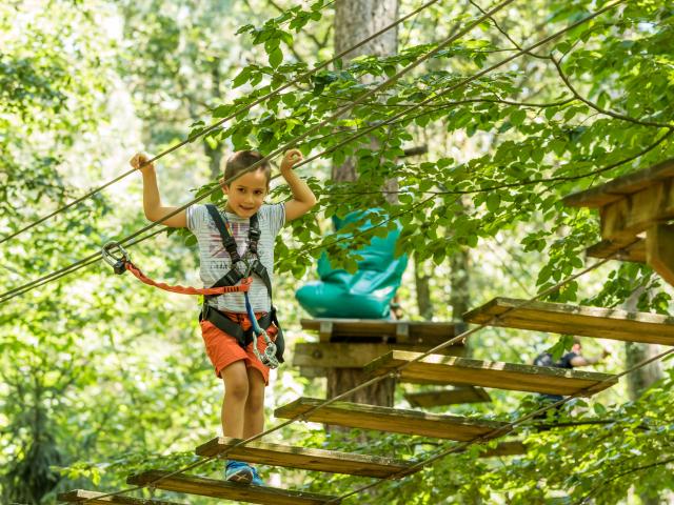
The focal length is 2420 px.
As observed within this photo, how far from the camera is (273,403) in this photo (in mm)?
31734

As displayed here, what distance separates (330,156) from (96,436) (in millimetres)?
18074

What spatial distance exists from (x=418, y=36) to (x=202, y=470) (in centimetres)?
1518

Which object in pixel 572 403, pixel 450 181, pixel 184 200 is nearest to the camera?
pixel 450 181

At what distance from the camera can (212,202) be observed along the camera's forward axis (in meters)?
12.9

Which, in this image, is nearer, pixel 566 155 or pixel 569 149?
pixel 569 149

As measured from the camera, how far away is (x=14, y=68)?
75.7 ft

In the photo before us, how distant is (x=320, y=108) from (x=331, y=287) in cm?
494

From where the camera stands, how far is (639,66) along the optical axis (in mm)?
13359

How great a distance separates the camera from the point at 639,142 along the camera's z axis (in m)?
12.8

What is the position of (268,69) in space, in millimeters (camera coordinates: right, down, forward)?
(-337, -892, 11828)

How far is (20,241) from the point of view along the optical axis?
2591 centimetres

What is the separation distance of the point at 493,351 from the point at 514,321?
25.9 metres

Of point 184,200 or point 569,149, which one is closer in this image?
point 569,149

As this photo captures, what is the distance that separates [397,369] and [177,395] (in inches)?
859

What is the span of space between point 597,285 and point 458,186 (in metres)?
23.5

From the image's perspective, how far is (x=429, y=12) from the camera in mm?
31781

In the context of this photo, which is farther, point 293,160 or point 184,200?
point 184,200

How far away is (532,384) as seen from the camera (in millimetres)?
9453

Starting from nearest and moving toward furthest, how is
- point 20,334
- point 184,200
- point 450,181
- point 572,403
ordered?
point 450,181 < point 572,403 < point 20,334 < point 184,200

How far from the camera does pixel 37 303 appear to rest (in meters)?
26.5

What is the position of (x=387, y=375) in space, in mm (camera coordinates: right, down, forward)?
(185, 454, 8969)

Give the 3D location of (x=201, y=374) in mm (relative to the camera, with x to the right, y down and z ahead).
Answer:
(-1752, 1575, 31375)
